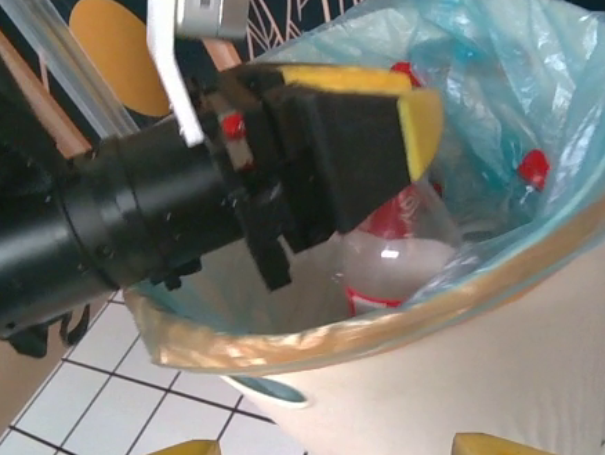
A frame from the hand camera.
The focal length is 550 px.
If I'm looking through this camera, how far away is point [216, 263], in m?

0.329

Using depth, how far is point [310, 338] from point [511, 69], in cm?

22.5

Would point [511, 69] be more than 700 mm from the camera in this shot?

no

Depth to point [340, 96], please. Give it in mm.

198

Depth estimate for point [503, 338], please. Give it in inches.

8.2

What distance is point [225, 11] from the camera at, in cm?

18.7

